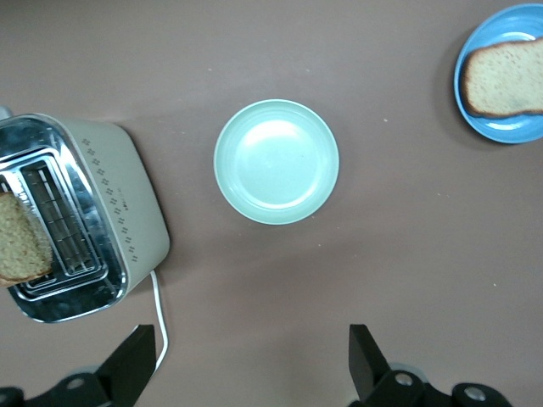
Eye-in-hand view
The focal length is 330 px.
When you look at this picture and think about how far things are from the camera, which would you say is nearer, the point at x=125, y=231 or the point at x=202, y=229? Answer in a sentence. Comparing the point at x=125, y=231 and the point at x=202, y=229, the smaller distance from the camera belongs to the point at x=125, y=231.
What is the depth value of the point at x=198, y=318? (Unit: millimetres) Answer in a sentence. The point at x=198, y=318 has a depth from the camera of 604 millimeters.
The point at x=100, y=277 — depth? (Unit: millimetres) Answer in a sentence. The camera depth at the point at x=100, y=277 is 399 millimeters.
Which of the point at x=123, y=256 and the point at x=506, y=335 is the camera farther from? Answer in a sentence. When the point at x=123, y=256 and the point at x=506, y=335 are compared by camera distance, the farther is the point at x=506, y=335.
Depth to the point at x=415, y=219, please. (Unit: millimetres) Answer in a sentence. The point at x=415, y=219 is at a depth of 562 millimeters.
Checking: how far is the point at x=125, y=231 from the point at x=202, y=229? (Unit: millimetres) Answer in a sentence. A straight line from the point at x=125, y=231 to the point at x=202, y=229 would be 162 millimeters long.
